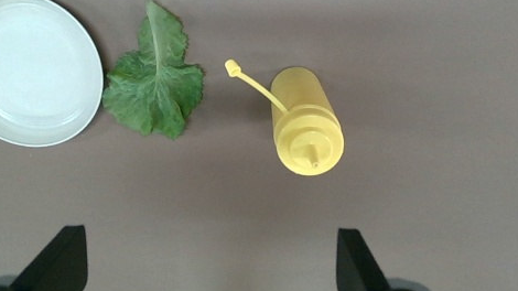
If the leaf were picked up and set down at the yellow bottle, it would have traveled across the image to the right.
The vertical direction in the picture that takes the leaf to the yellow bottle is down.
